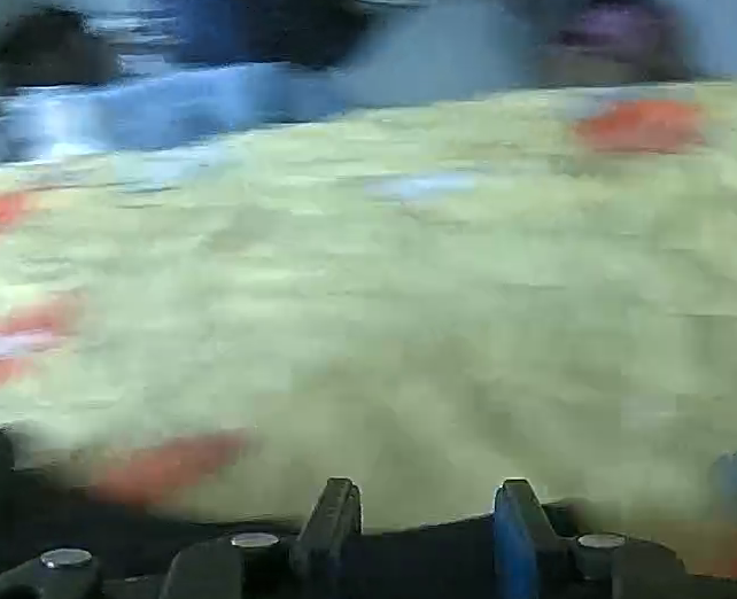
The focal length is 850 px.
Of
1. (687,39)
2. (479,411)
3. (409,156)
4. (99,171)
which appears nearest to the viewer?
(479,411)

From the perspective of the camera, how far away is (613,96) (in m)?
0.608

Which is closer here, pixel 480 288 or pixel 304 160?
pixel 480 288

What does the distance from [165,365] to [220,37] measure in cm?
158.4

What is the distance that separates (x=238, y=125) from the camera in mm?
1073

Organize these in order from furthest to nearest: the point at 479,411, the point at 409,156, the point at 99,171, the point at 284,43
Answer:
the point at 284,43
the point at 99,171
the point at 409,156
the point at 479,411

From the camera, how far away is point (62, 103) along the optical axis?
1.054 metres

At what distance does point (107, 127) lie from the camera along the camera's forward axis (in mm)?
1097

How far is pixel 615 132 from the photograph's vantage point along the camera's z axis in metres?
0.539

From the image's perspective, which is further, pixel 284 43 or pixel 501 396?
pixel 284 43

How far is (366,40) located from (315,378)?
1734mm

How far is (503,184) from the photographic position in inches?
19.71

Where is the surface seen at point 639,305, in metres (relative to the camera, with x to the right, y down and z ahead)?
(0.113, 0.003, 0.345)

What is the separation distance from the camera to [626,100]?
59.3cm

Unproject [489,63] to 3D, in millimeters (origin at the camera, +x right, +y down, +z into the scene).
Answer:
(269, -533, 1874)

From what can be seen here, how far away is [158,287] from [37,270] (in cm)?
13.9

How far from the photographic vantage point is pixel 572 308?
357 mm

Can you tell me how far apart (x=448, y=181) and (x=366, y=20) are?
5.130 feet

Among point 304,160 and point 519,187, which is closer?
point 519,187

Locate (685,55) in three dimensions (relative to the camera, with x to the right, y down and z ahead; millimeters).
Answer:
(886, -691, 2232)

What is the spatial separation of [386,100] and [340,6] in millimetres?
254

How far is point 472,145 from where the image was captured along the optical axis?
1.905ft

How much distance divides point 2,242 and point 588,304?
0.503m
